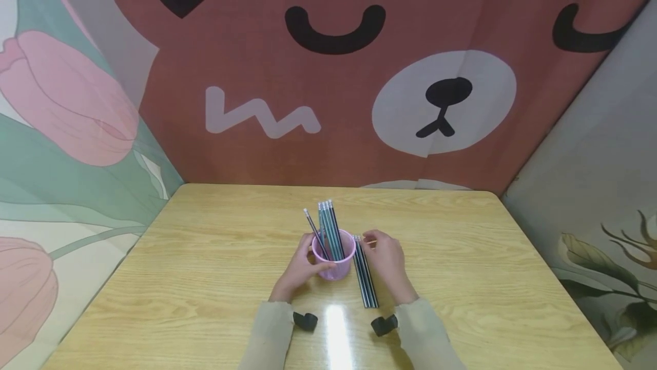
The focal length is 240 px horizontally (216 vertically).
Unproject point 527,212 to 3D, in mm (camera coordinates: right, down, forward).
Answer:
(541, 81, 652)

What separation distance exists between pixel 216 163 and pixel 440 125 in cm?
63.8

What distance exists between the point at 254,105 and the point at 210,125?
0.136 metres

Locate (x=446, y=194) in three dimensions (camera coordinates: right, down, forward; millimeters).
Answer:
(376, 34, 757)

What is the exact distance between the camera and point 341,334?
456 millimetres

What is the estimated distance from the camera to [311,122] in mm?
607

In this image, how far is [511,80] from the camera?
0.527 m

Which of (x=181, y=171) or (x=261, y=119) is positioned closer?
(x=261, y=119)

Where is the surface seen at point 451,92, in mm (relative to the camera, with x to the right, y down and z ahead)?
(282, -230, 545)

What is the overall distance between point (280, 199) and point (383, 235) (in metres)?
0.367

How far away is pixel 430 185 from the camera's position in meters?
0.763

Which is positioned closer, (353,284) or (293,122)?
(353,284)

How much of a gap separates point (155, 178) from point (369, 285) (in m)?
0.641

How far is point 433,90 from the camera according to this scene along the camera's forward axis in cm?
54.3

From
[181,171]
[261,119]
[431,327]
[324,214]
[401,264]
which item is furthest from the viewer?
[181,171]

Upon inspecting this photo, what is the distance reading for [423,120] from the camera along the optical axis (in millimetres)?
598

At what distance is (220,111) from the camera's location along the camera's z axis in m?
0.596

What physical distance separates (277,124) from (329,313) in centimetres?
48.7

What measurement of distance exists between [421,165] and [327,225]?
36.5cm

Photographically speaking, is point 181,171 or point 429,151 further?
point 181,171

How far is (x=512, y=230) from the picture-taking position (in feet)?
2.130

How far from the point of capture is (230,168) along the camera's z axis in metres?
0.742

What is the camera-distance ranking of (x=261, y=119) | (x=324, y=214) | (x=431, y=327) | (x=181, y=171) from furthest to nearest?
(x=181, y=171), (x=261, y=119), (x=324, y=214), (x=431, y=327)
